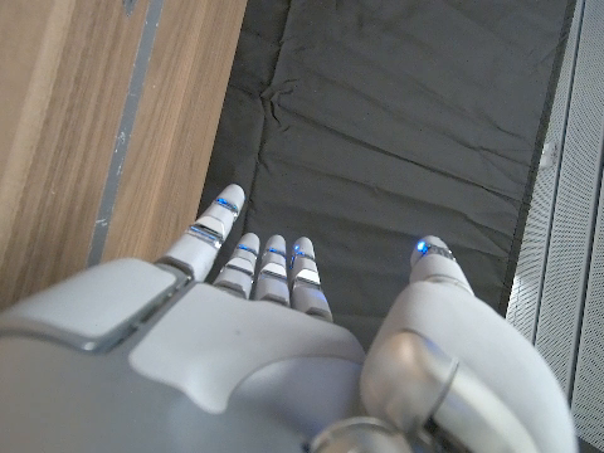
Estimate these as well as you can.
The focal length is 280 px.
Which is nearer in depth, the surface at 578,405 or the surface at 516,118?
surface at 516,118
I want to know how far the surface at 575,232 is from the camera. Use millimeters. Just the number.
1223
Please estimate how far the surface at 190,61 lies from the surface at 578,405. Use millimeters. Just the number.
1735
